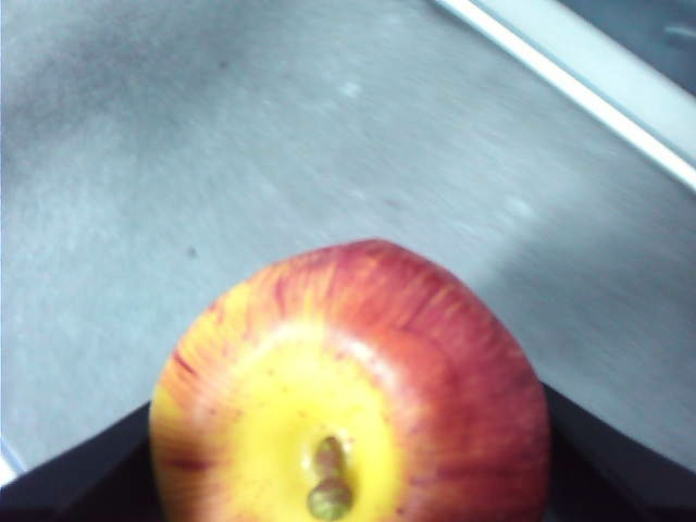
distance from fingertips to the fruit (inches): 2
